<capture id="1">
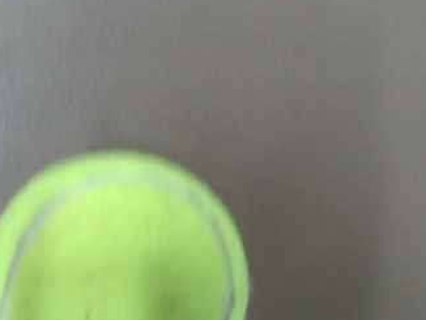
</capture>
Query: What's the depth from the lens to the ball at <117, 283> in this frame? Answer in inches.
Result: 4.2
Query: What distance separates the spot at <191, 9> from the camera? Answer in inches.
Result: 5.6
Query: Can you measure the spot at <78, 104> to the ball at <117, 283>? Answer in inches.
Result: 2.1
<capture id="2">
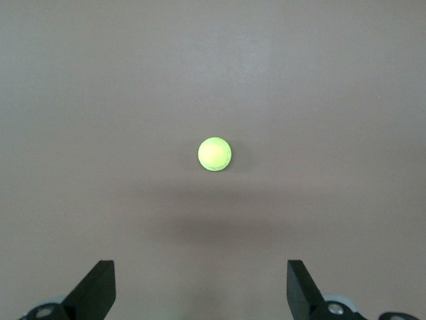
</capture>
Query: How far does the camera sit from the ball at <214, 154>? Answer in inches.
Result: 22.2
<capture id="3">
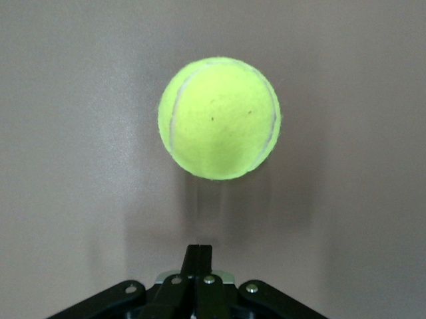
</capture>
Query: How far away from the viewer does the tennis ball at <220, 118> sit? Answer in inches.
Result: 4.1
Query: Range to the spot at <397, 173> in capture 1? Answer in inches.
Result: 6.0
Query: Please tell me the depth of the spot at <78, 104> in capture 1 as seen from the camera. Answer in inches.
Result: 5.3
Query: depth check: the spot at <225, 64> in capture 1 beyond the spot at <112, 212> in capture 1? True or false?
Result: True
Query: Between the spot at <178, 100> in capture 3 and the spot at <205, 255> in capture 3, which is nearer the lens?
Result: spot at <178, 100> in capture 3
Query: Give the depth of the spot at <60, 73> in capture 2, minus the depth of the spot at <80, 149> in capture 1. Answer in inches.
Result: 17.7
